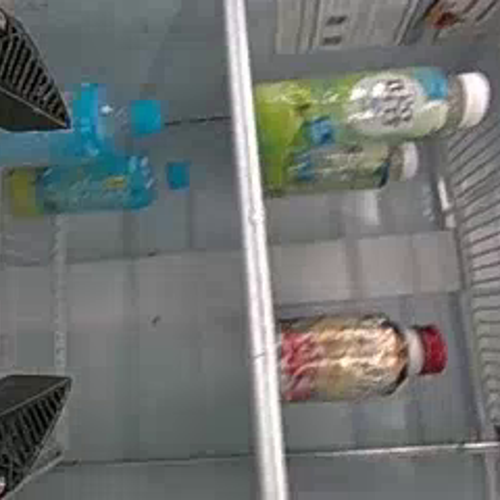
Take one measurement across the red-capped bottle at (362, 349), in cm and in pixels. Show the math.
Physical size ≈ 6.1 cm
Endpoints: (361, 315), (364, 398)
Size in pixels = √((364 - 361)² + (398 - 315)²) = 83 px
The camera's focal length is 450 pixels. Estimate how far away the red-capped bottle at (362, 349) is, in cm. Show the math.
Depth = focal length × physical size / size in pixels = 450 × 6.1 / 83 = 33.1 cm
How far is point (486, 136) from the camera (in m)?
0.553
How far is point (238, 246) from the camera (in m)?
0.658
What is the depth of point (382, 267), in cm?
61.5
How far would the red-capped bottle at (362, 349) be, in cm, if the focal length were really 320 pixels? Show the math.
Depth = focal length × physical size / size in pixels = 320 × 6.1 / 83 = 23.5 cm
